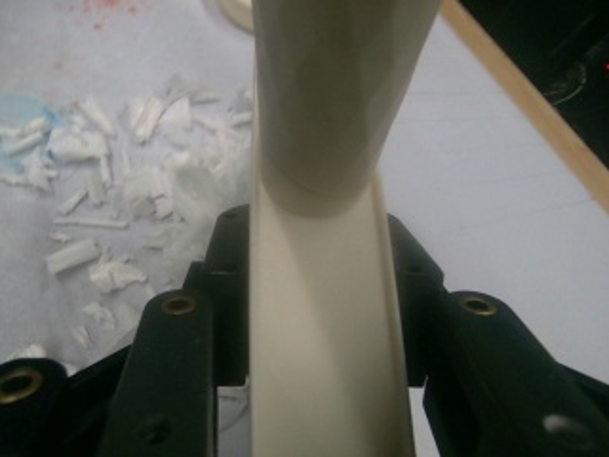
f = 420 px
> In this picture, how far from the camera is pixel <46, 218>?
0.169 m
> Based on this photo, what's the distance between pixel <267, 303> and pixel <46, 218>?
0.140 m
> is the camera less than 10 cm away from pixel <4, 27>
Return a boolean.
False
